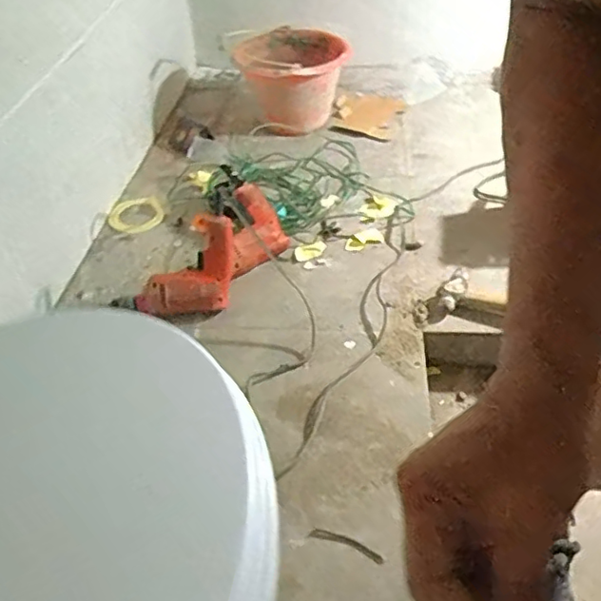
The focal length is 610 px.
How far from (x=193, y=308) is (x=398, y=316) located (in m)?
0.364

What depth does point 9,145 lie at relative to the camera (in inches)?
38.91

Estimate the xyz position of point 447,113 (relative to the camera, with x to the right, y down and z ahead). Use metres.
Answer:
(0.383, -0.487, 1.580)

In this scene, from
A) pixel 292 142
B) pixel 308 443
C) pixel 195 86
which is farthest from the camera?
pixel 195 86

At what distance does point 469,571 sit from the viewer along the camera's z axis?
28.3cm

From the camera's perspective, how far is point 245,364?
3.315 ft

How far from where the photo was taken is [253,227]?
117.7 centimetres

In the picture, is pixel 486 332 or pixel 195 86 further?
pixel 195 86

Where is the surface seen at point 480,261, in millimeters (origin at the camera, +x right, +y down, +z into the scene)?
(352, -77, 1183)

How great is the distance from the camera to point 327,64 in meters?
1.480

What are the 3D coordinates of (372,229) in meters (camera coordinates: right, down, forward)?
(0.149, -0.147, 1.258)

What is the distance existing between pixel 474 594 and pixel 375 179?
116.9 centimetres

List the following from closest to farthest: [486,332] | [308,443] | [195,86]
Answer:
[308,443] → [486,332] → [195,86]

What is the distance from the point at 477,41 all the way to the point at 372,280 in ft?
3.706

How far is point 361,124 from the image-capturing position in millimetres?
1586

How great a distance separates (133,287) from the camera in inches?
45.28

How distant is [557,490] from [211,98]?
1.722m

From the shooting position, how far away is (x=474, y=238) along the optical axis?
1.236 metres

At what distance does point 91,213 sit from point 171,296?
0.484 metres

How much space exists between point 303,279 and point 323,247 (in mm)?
95

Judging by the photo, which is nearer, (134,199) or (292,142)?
(134,199)

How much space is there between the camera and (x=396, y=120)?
158.6cm

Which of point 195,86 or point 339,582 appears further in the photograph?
point 195,86
